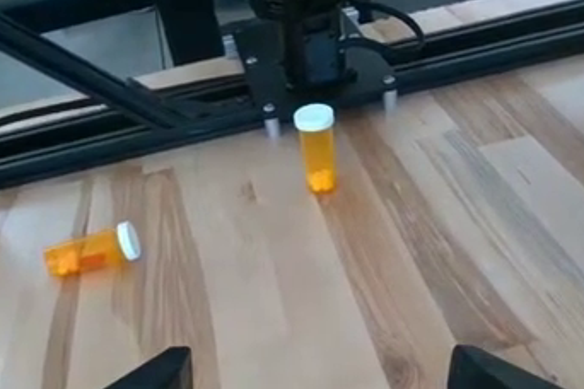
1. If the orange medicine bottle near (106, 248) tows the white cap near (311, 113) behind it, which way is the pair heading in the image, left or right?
left
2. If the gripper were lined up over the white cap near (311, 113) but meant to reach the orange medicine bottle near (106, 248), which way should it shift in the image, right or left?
left
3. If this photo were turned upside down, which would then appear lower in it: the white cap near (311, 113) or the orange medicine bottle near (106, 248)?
the white cap
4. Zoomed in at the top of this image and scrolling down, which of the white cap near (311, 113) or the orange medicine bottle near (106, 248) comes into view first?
the white cap
